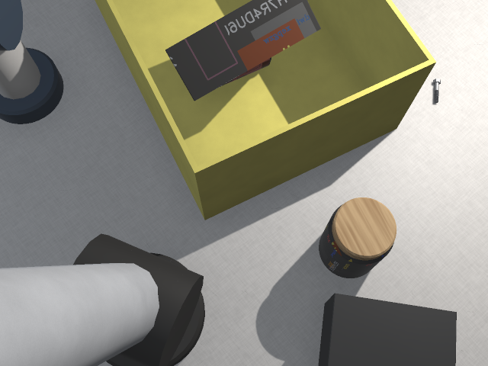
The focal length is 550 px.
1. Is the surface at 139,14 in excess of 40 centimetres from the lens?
yes
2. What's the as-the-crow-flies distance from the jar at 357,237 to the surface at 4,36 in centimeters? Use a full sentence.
The actual distance between the jar at 357,237 and the surface at 4,36 is close to 45.6 centimetres.
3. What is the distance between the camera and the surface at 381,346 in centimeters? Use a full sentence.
The range from the camera to the surface at 381,346 is 59.6 centimetres.
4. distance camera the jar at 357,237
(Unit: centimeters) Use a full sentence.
The camera sees the jar at 357,237 at a depth of 61.0 centimetres.
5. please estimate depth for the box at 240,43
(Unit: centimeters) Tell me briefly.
The camera depth at the box at 240,43 is 63.7 centimetres.
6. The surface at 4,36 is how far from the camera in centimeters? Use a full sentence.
The surface at 4,36 has a depth from the camera of 62.1 centimetres.
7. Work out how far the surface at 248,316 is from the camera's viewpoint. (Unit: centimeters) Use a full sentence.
Measured from the camera, the surface at 248,316 is 68.7 centimetres away.
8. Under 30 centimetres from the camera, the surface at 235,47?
no
